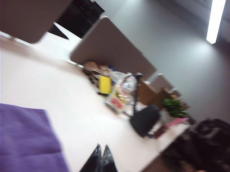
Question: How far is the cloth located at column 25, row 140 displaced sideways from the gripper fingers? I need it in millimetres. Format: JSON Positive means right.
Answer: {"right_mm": -203}

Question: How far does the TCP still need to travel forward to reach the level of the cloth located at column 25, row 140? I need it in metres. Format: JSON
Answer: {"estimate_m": 0.200}

